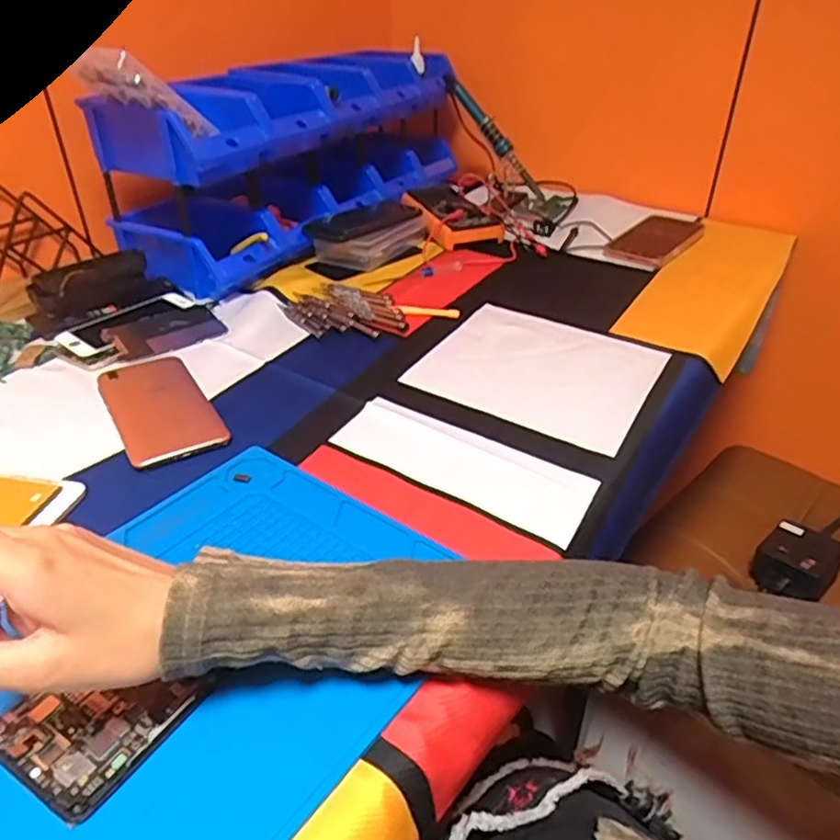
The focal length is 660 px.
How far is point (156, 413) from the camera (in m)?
0.553
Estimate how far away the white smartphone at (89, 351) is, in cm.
68.2
